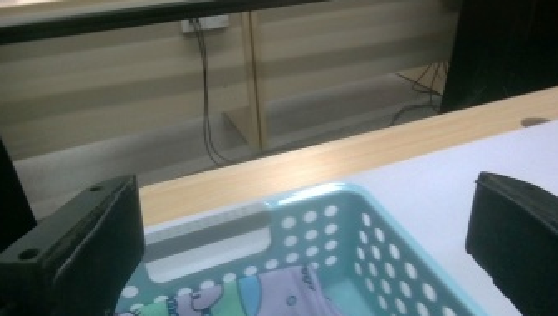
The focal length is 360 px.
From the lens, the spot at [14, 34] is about 78.3 cm away.
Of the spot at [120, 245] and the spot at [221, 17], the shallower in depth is the spot at [120, 245].
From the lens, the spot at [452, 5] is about 169.3 cm away.
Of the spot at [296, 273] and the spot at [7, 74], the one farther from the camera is the spot at [7, 74].
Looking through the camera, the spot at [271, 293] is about 23.3 cm away.
